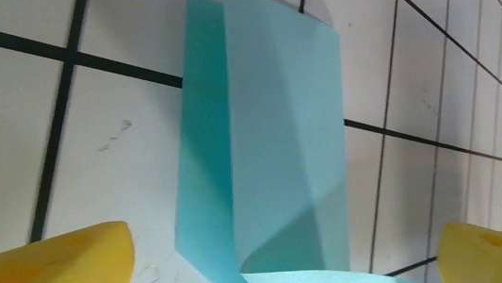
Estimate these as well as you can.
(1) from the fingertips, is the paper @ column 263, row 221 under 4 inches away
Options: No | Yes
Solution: Yes
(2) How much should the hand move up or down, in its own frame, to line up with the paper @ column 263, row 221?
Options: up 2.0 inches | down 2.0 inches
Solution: down 2.0 inches
